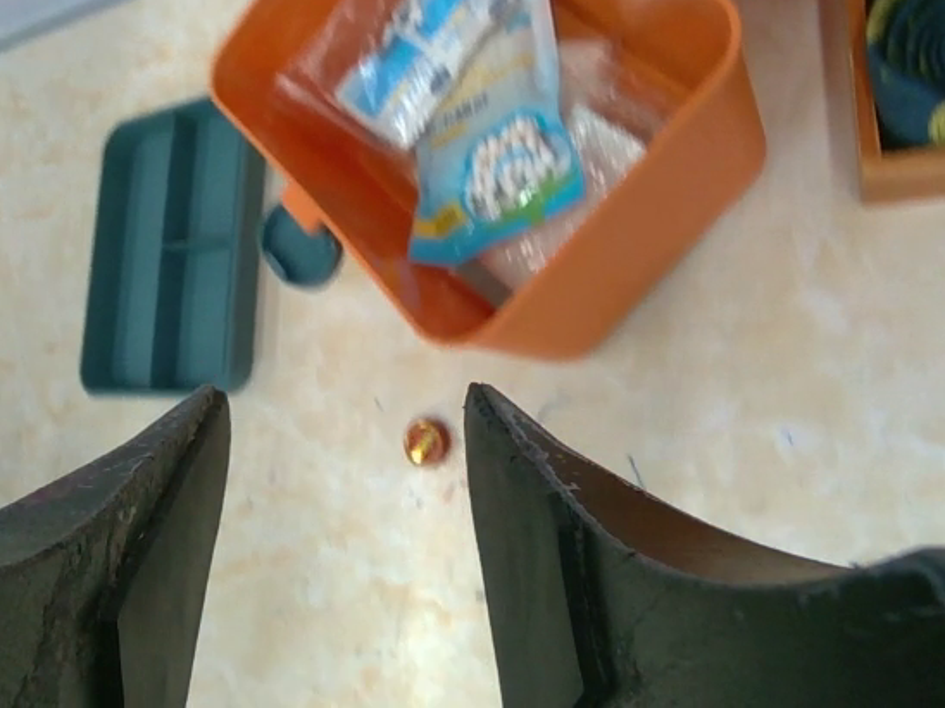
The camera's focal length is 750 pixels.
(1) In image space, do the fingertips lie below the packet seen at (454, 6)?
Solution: yes
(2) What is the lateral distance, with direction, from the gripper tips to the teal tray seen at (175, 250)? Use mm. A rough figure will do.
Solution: left: 134
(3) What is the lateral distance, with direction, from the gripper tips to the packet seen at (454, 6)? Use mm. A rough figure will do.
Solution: right: 51
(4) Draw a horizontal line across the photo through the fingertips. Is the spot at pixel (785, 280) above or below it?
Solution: above
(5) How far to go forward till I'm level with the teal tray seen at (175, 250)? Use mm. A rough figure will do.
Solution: 297
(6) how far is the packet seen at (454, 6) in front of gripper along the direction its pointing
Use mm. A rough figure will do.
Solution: 291
